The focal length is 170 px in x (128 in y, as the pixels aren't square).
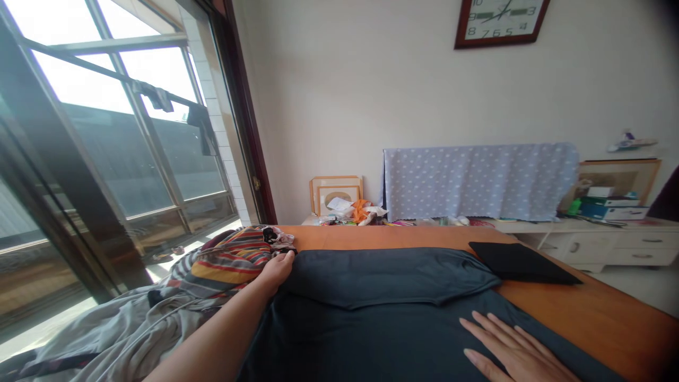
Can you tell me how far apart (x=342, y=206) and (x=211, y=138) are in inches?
80.27

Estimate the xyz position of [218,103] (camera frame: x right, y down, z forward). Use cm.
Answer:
(-82.4, -82.5, 113.7)

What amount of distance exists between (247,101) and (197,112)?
1.27 m

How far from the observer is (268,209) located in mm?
1465

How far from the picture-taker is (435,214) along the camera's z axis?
1.38 m

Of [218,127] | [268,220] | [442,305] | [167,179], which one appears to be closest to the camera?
[442,305]

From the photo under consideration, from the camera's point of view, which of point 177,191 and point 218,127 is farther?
point 177,191

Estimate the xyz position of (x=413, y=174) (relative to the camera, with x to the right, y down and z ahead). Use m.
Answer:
(0.548, -0.218, 1.274)

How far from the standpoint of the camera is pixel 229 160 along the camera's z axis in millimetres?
1291

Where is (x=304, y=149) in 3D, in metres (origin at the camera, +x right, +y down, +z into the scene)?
(-0.331, -0.565, 1.536)

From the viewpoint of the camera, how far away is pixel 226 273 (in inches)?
15.61

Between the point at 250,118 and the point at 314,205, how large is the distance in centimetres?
102.8

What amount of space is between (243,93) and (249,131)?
0.30 m

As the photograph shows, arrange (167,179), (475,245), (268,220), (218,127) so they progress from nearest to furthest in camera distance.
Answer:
1. (475,245)
2. (218,127)
3. (268,220)
4. (167,179)

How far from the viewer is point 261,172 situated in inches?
52.39

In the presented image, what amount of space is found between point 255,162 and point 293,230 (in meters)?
0.84

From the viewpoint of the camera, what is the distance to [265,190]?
4.550 feet

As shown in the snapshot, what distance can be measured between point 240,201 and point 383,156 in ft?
4.16

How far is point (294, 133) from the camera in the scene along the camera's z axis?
1496 millimetres

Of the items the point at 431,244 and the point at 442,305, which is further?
the point at 431,244

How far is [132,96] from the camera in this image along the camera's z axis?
5.317ft

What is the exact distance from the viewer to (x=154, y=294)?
416mm

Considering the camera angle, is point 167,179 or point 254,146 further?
point 167,179
